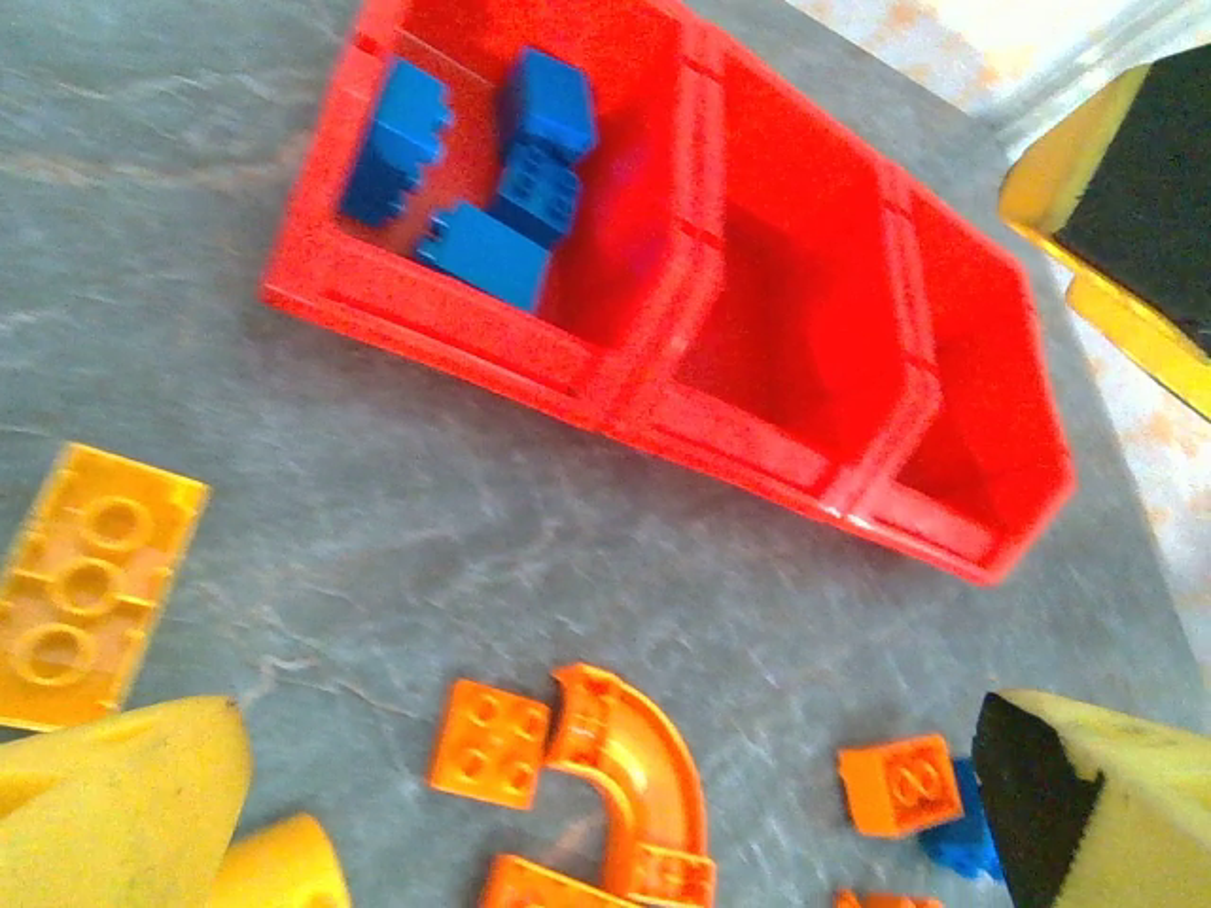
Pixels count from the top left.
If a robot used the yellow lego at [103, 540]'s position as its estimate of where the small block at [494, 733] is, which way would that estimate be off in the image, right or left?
left

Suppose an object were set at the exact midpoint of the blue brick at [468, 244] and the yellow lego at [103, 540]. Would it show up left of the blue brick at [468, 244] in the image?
yes

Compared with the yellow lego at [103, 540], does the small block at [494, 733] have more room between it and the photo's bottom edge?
no

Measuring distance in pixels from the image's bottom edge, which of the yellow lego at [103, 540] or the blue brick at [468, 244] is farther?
the blue brick

